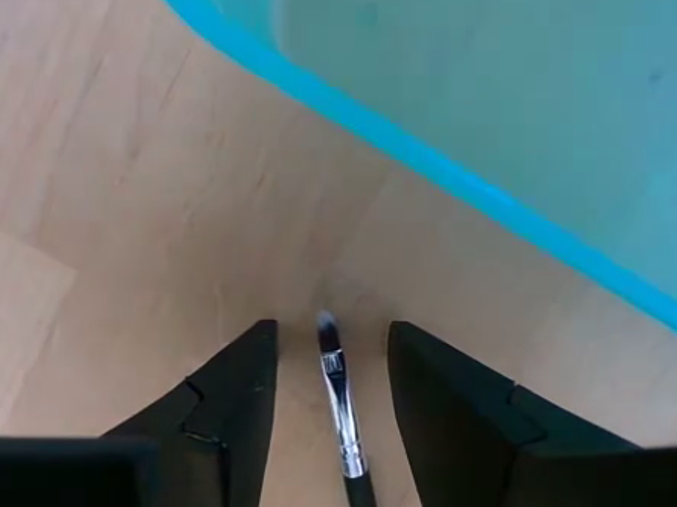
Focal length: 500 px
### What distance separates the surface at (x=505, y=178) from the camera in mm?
101

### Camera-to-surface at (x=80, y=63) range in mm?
87

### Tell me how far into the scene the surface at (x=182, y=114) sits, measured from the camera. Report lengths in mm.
91

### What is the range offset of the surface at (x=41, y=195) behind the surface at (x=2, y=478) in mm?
59

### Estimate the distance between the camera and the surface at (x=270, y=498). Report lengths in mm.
113

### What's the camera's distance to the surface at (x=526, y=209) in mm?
103

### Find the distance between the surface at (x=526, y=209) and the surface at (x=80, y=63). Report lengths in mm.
91

